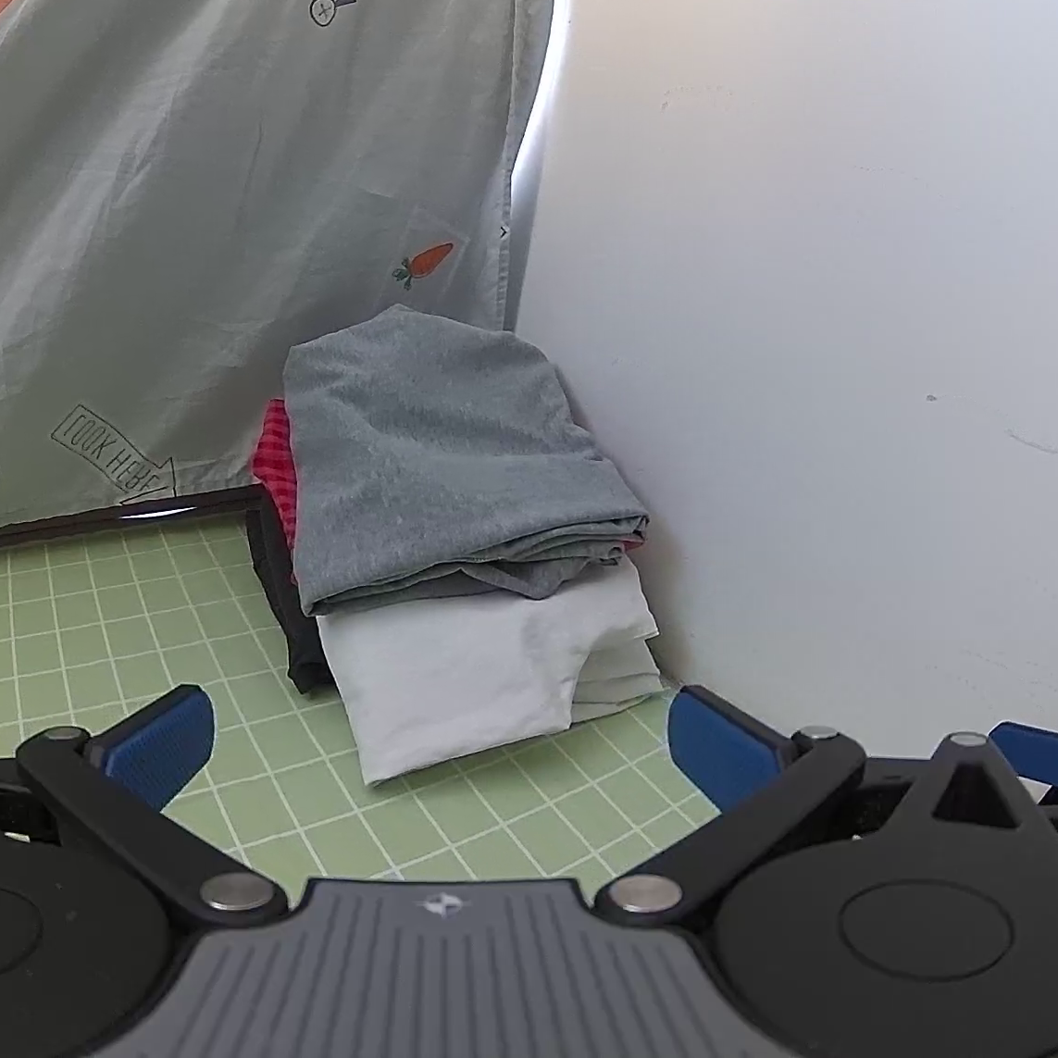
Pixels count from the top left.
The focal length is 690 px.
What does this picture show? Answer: A gripper faces a stack of folded clothes on a green grid-patterned surface, between a light printed cloth and a white wall.
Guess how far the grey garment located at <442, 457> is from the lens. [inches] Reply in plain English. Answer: Looking through the camera, the grey garment located at <442, 457> is about 19.0 inches away.
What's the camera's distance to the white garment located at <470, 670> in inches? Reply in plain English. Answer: The distance from the camera to the white garment located at <470, 670> comes out to 16.7 inches.
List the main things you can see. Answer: Folded clothes, gripper, printed cloth, green grid surface, white wall
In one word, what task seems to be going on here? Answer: Stacking
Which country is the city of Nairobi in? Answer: Nairobi is in Kenya.
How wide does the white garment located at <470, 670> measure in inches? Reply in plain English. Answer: Edge to edge, the white garment located at <470, 670> spans 4.3 inches.
